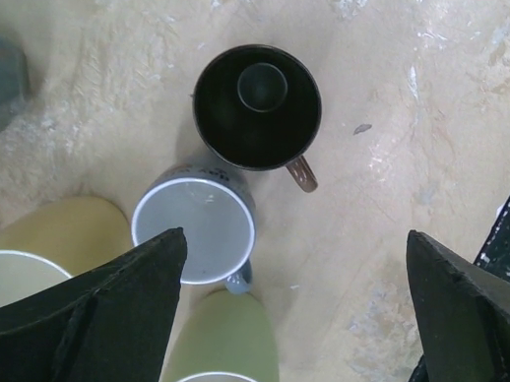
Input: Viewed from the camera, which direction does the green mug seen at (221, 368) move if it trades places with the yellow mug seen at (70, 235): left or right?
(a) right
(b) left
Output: (b) left
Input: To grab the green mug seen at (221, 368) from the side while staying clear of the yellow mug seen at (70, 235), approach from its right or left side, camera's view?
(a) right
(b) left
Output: (a) right
